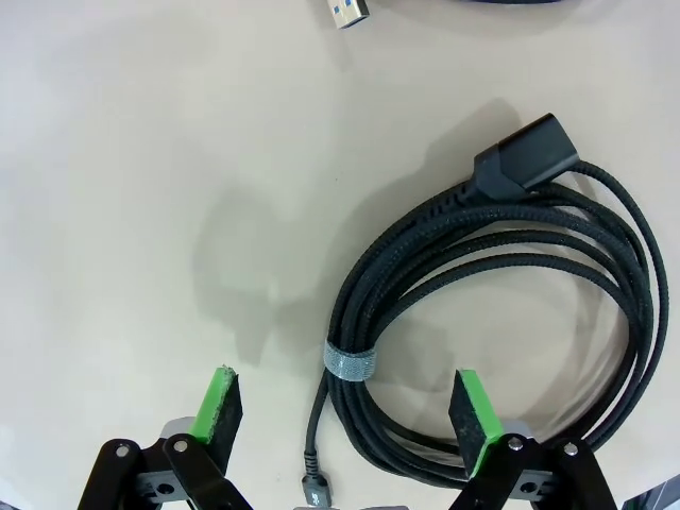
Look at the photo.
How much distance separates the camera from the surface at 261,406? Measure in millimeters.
~175 mm.
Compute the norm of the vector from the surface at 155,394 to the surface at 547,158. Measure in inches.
~8.2 in.
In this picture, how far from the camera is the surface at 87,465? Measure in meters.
~0.240 m.
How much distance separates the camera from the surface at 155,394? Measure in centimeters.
~18.3 cm.
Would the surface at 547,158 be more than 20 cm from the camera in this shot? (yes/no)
No.
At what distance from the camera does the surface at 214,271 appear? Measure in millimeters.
~148 mm.
